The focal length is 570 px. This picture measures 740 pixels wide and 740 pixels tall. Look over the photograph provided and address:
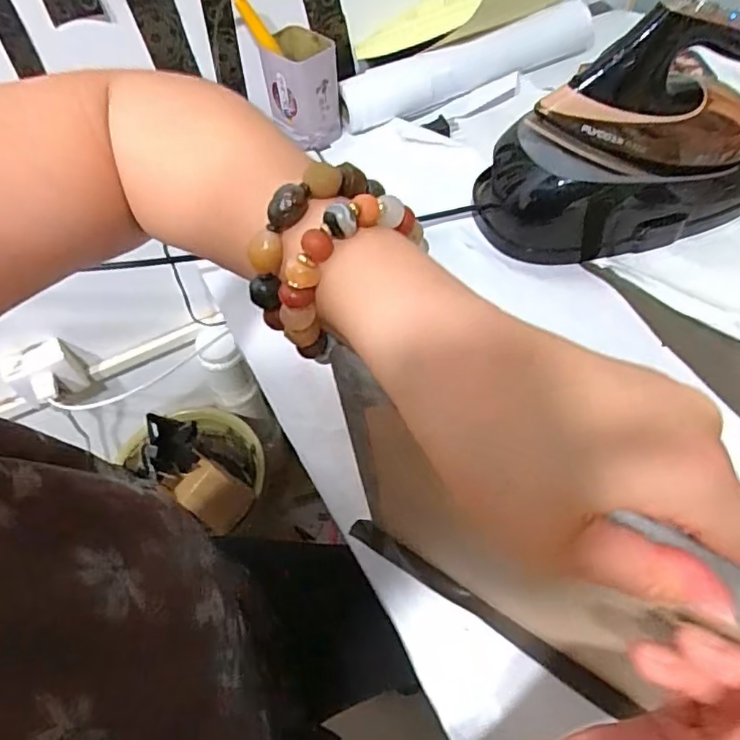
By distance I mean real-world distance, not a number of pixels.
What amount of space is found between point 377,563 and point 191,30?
0.620 m

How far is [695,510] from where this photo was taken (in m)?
0.158

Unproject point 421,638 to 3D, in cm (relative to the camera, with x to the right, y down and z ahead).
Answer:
(3.8, 19.7, 42.3)

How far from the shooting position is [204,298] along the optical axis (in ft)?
2.996

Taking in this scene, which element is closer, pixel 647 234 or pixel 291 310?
pixel 291 310

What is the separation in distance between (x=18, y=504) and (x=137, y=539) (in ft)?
0.195

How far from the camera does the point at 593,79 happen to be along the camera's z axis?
499mm

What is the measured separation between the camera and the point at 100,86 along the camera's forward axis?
26.6cm

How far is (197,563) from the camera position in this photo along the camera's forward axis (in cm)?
29.2

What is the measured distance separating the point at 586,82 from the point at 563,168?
0.072 metres

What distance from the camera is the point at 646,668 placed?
0.198 meters

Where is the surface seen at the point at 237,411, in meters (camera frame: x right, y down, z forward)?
(-0.246, 0.077, 1.058)

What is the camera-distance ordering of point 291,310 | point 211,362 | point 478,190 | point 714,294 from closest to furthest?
1. point 291,310
2. point 714,294
3. point 478,190
4. point 211,362

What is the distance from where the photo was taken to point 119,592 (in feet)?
0.791

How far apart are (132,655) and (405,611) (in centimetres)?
23.9

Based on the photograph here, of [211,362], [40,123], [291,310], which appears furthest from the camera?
[211,362]

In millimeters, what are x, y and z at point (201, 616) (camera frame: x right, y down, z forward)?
(-82, 120, 279)

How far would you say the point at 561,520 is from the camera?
166 millimetres

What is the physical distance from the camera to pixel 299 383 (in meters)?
0.547

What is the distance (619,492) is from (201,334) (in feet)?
2.991

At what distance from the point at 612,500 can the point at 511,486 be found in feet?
0.090

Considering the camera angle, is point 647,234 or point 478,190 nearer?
point 647,234
